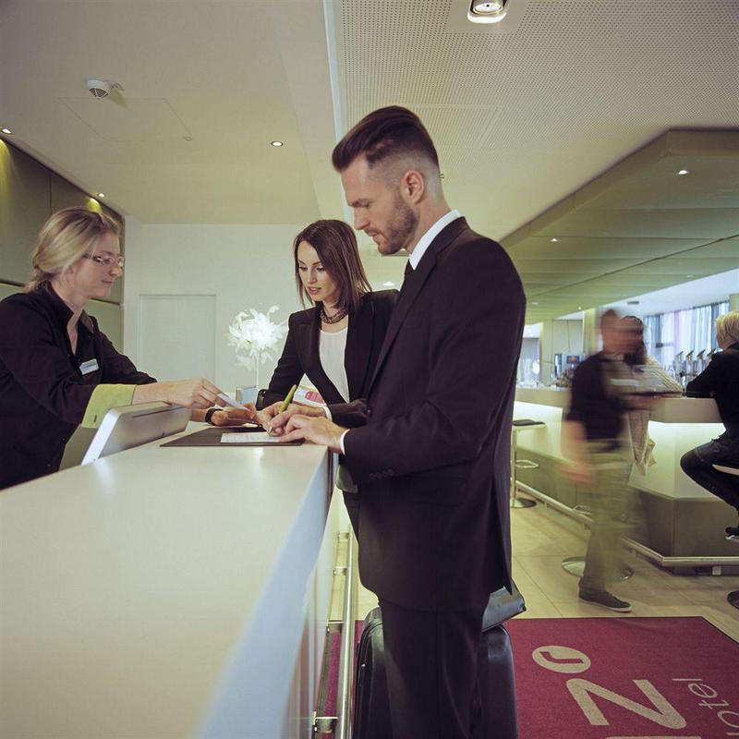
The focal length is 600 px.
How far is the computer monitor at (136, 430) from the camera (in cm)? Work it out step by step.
Edges: (86, 450), (191, 414)
Physical size ~ 24.5 cm
Size in the image = sqrt((191 - 86)**2 + (450 - 414)**2) = 111 px
Depth = focal length * physical size / size in the image = 600 * 24.5 / 111 = 132.4 cm
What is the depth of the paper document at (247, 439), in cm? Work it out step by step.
Edges: (220, 439), (279, 438)
Physical size ~ 13.7 cm
Size in the image = sqrt((279 - 220)**2 + (439 - 438)**2) = 59 px
Depth = focal length * physical size / size in the image = 600 * 13.7 / 59 = 139.3 cm
